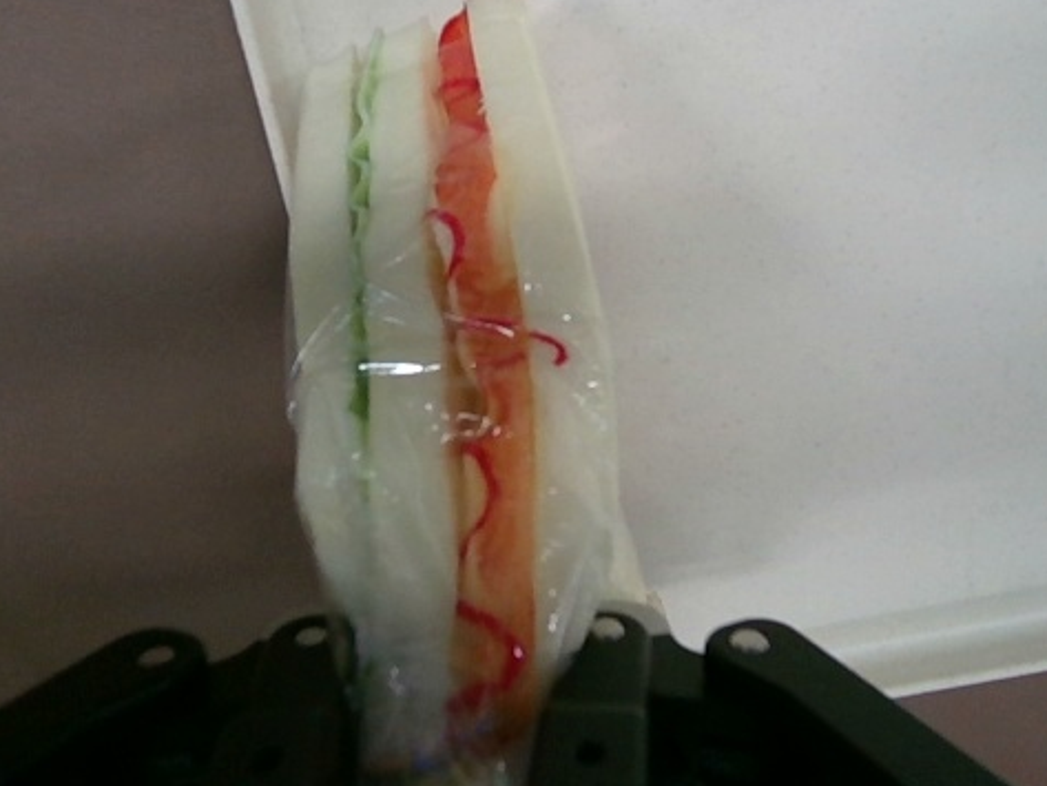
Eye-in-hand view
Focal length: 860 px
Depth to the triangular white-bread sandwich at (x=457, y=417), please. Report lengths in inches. Roughly 5.2 in.
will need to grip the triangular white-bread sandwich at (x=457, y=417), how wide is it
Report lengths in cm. 5.2 cm
